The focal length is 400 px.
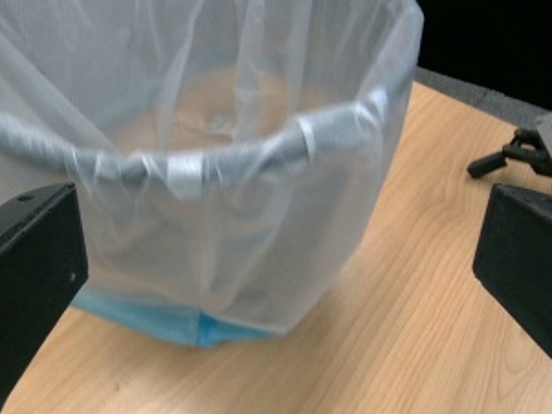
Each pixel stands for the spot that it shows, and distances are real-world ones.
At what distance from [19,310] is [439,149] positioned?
0.53 meters

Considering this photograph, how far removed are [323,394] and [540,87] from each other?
41.75 inches

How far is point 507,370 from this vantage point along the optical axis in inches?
14.43

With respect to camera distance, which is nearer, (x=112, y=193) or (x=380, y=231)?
(x=112, y=193)

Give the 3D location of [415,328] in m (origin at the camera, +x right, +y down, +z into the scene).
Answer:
(0.131, 0.115, 0.384)

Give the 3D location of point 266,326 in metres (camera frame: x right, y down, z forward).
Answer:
(-0.006, 0.076, 0.253)

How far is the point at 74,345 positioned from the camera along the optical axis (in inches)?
13.82

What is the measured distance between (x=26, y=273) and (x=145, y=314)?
0.20 metres

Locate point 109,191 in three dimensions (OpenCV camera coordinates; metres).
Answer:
(-0.056, -0.005, 0.131)

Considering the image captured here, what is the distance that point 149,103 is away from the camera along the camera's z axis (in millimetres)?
343

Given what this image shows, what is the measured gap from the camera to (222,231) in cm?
15.5

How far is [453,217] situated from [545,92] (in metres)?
0.82

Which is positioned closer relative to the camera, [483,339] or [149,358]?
[149,358]

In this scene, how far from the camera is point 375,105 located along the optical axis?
0.499 feet

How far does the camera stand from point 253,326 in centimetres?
25.3

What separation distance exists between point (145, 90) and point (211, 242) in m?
0.23

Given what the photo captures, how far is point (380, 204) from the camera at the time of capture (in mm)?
467

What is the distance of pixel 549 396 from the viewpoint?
1.168 feet

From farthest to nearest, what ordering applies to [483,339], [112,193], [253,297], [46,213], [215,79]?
[483,339], [215,79], [253,297], [112,193], [46,213]

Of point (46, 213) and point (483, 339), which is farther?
point (483, 339)

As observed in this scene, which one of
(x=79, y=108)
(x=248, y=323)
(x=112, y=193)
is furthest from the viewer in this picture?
(x=79, y=108)

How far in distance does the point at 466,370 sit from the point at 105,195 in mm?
358

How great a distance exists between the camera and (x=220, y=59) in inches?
12.90
